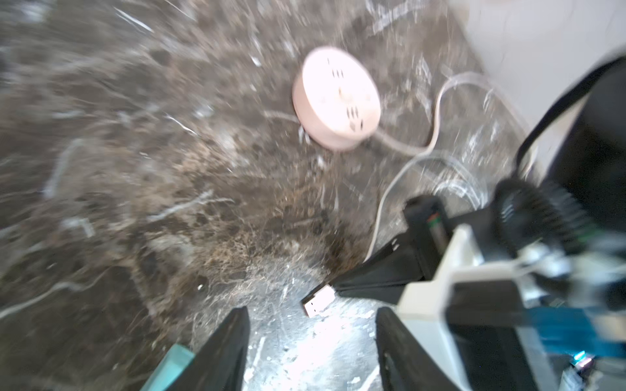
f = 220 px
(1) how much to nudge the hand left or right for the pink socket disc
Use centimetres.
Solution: Right 2.8 centimetres
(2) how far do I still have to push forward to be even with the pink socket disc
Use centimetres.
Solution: 18.7 centimetres
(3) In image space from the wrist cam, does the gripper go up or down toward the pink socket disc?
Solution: Up
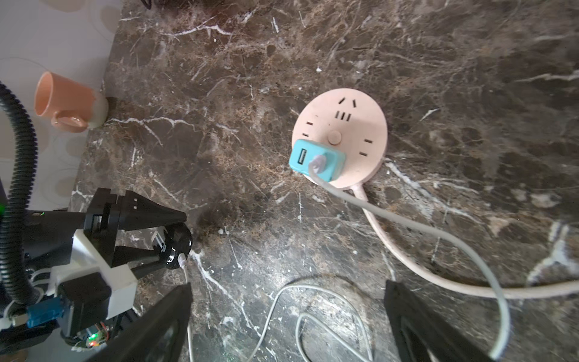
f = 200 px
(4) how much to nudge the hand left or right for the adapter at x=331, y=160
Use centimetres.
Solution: Right 3.3 centimetres
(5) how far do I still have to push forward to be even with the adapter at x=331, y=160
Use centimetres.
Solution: 8.9 centimetres
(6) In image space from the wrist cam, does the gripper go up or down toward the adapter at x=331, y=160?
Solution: Up
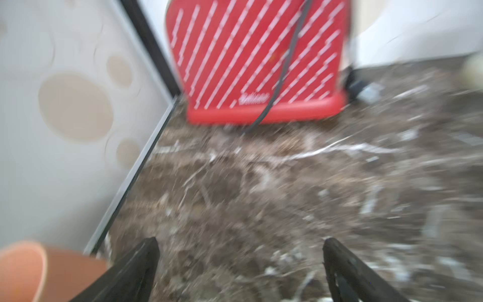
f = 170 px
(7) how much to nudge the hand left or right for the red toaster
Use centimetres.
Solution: Right 2.2 centimetres
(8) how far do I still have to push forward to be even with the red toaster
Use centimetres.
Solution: 19.7 centimetres
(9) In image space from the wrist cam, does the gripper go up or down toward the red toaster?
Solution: Up
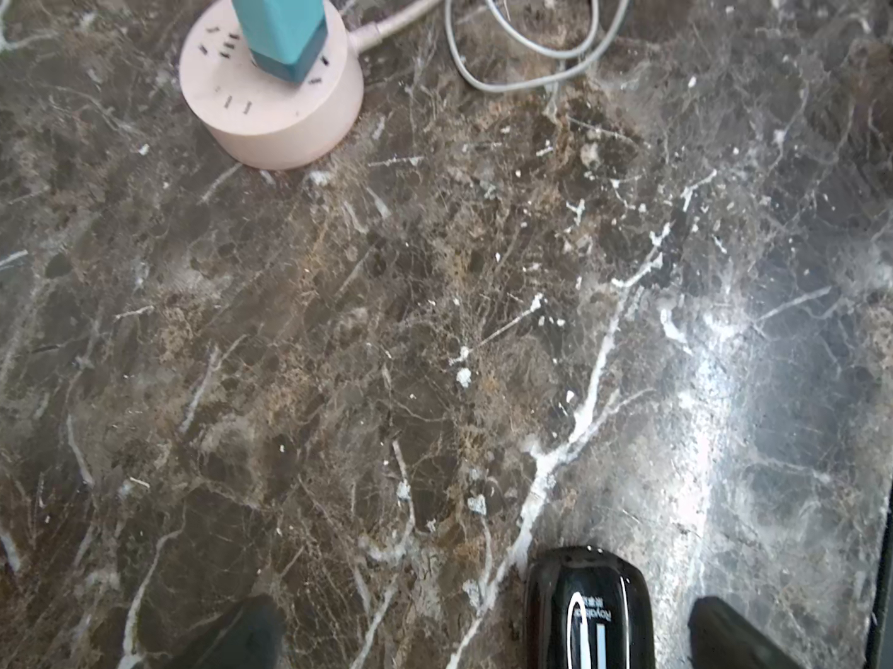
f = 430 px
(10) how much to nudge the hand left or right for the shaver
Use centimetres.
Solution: Right 4.5 centimetres
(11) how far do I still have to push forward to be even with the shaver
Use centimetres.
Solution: 4.6 centimetres
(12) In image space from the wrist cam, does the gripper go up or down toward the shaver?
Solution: Down
